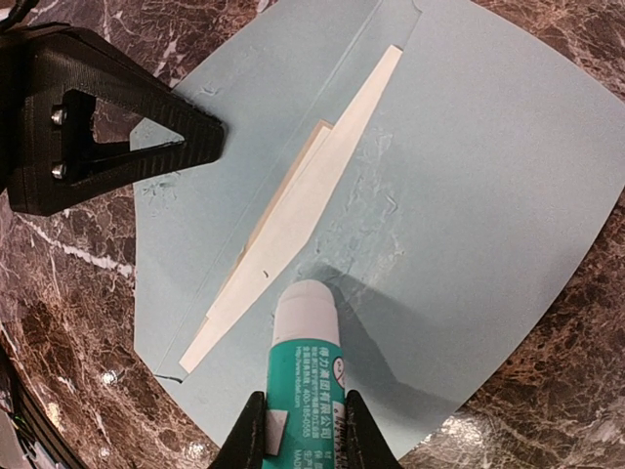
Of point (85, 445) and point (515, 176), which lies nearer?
point (515, 176)

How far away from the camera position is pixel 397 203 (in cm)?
10.6

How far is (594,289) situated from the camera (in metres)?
0.082

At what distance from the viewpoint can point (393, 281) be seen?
0.351ft

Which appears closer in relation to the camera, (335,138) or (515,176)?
(515,176)

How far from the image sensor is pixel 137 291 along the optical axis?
15.7cm

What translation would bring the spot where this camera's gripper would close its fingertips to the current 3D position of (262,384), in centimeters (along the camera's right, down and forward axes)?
(-1.7, 0.9, 3.3)

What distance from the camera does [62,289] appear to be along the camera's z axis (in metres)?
0.192

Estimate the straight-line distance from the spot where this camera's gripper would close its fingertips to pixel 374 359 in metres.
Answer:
0.030

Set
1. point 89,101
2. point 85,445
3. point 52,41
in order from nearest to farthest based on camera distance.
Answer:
1. point 52,41
2. point 89,101
3. point 85,445

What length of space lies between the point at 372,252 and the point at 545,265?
5.9 cm

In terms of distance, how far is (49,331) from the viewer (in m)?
0.206

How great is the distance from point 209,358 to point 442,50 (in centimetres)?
15.4

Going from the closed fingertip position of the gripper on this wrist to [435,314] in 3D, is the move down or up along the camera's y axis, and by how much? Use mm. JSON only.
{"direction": "up", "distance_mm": 26}

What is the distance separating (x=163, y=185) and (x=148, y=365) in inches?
3.75

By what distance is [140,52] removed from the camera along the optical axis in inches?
6.22

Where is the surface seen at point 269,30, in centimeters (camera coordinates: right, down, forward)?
(-1.4, -8.1, 11.5)

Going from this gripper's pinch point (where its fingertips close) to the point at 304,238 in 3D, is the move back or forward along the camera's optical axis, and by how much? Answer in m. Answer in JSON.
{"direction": "forward", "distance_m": 0.025}

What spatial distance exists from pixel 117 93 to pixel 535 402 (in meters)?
0.179

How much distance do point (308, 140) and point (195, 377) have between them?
11.6 centimetres

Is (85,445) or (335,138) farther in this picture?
(85,445)

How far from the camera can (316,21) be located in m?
0.112

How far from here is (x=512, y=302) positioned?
0.092 m

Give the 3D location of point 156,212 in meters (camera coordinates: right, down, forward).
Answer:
(-0.070, -0.011, 0.148)

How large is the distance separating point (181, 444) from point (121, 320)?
77 mm

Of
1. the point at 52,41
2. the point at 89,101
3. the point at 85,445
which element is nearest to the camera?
the point at 52,41

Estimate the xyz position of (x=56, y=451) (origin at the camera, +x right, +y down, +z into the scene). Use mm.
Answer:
(-259, 227, 232)
